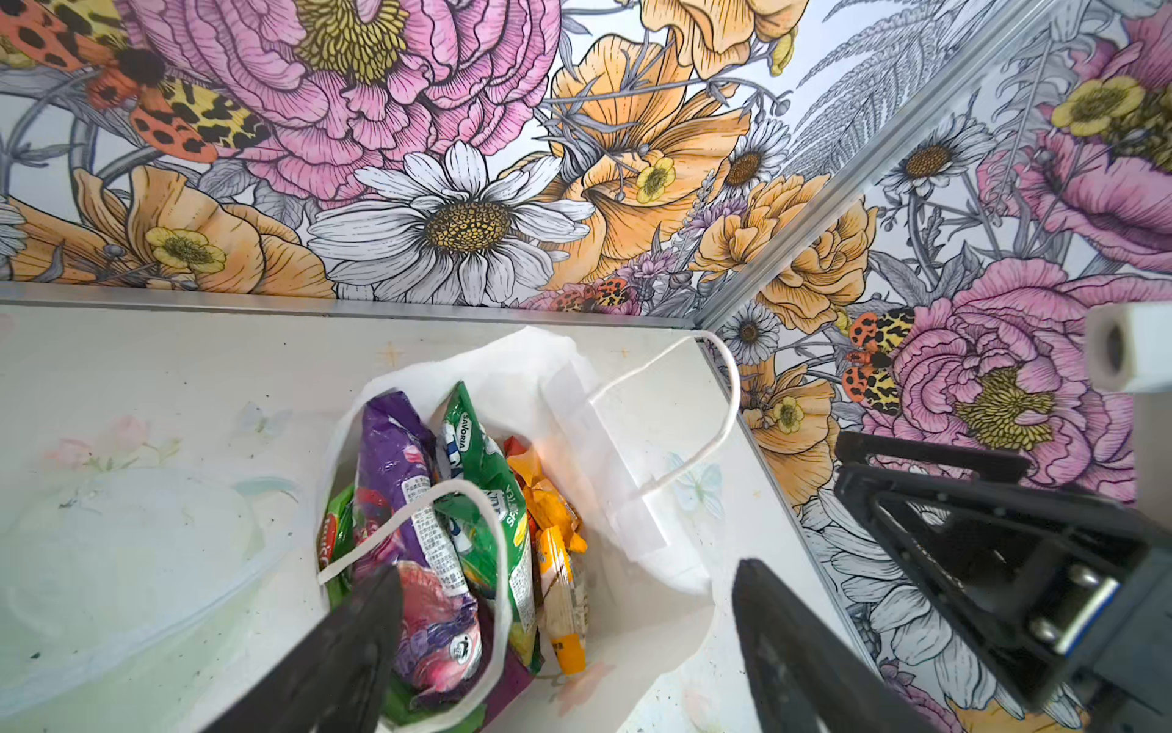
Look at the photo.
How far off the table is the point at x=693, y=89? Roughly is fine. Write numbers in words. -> fourteen inches
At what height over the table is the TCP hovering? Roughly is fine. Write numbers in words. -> fourteen inches
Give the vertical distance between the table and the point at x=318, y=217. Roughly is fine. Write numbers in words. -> four inches
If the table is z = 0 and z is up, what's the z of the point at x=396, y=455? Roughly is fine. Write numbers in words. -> nine inches
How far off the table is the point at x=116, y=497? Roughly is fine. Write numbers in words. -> zero inches
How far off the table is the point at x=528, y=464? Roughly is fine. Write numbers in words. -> eight inches
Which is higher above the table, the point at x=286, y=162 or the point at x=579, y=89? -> the point at x=579, y=89
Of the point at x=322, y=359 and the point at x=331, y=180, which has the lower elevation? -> the point at x=322, y=359
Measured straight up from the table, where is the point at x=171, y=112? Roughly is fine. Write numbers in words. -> seven inches
